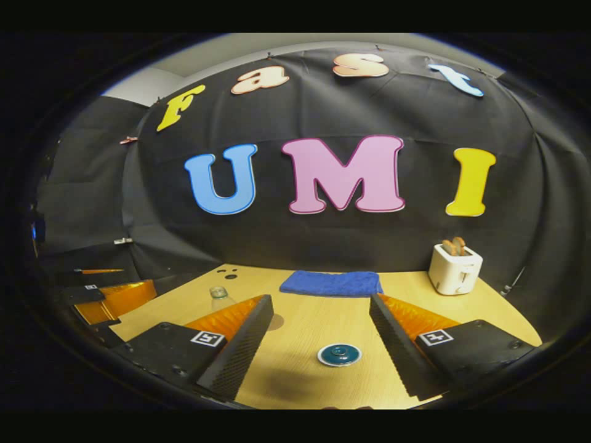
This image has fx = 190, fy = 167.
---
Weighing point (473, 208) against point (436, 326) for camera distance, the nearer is point (436, 326).
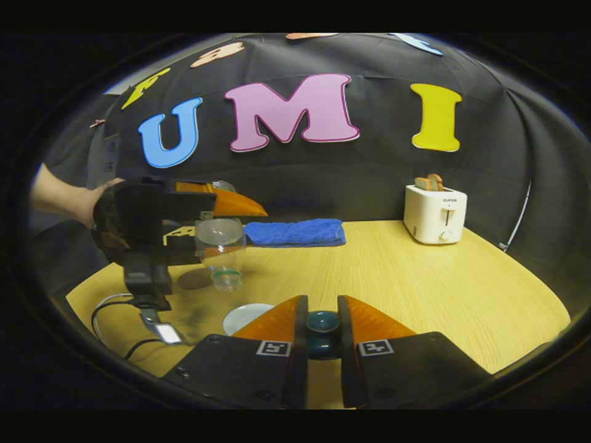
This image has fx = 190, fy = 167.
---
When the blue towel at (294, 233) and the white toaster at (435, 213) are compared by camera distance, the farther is the blue towel.
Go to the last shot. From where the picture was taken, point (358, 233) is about 512mm away.
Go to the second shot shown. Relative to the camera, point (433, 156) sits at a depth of 413mm.
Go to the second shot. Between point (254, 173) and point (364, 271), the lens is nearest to point (364, 271).
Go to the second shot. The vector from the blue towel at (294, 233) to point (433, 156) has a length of 509mm.
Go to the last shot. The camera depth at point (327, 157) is 498mm.
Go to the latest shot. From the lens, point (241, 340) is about 66mm away.
